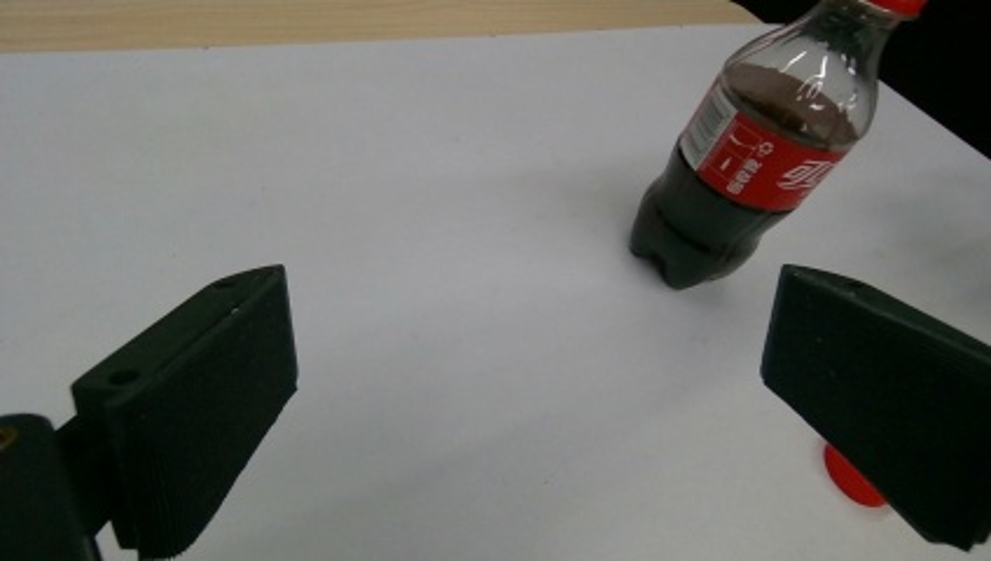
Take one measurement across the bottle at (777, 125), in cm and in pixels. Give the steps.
Actual span ≈ 5.9 cm
Endpoints: (721, 73), (829, 173)
Span in the image = √((829 - 721)² + (173 - 73)²) = 147 px
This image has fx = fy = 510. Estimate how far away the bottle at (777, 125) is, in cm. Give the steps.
Distance from the camera = focal length · actual span / span in the image = 510 · 5.9 / 147 = 20.5 cm
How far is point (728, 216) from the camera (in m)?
0.223
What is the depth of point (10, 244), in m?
0.202
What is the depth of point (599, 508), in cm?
19.1
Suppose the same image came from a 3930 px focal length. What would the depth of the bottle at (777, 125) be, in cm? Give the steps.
Distance from the camera = focal length · actual span / span in the image = 3930 · 5.9 / 147 = 157.7 cm
